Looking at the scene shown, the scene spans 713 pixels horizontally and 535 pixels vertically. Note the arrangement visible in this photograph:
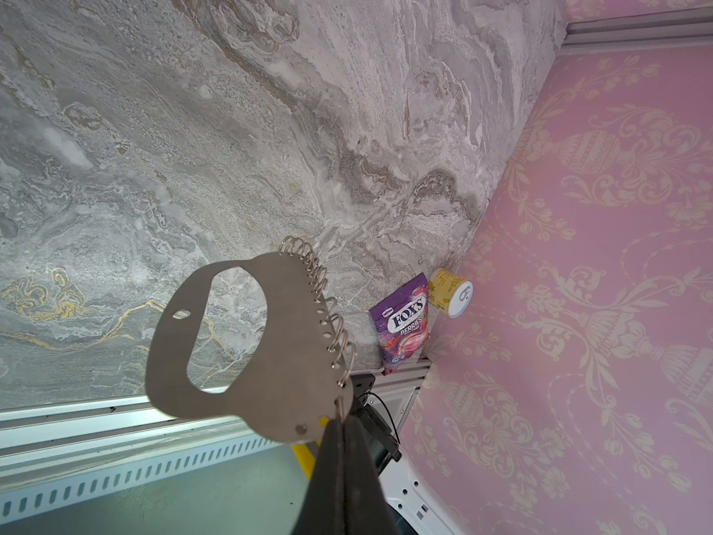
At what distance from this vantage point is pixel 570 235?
1.990 feet

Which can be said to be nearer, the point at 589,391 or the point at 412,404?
the point at 589,391

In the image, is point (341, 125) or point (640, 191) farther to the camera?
point (640, 191)

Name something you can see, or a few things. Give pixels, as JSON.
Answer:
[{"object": "keyring", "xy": [291, 370]}]

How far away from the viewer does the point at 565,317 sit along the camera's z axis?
0.60 metres

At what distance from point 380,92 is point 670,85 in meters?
0.54

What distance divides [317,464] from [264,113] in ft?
1.01

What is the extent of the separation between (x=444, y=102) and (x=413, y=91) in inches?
2.82

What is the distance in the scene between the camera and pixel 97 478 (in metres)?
0.33

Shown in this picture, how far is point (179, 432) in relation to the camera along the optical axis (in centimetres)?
38.0

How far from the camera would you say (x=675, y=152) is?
0.52m

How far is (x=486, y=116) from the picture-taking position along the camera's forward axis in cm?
53.0

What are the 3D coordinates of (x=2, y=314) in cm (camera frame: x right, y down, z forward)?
(-28.8, 3.6, 23.2)

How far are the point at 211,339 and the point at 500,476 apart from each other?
638mm

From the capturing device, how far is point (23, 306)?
0.24m

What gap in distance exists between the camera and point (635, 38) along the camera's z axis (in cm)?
55.9

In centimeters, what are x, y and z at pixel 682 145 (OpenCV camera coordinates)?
(53.8, -18.9, 51.4)

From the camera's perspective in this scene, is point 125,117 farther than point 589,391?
No
